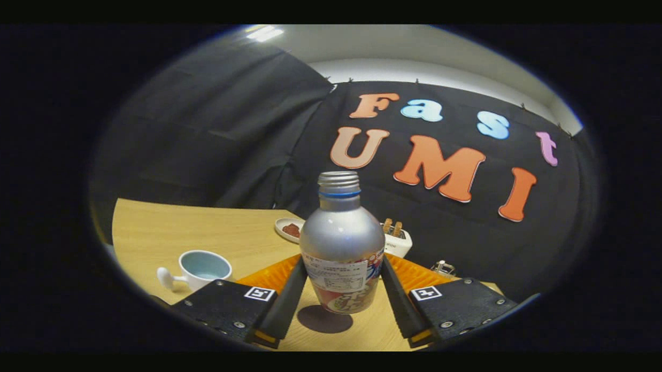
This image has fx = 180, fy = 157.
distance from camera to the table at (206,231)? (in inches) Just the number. 14.2
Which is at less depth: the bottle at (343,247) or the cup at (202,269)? bottle
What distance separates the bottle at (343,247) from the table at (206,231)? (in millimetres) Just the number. 436
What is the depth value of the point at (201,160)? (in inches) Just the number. 23.0
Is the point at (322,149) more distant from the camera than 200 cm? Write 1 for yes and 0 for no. 0
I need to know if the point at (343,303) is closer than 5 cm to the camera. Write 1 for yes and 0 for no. 0
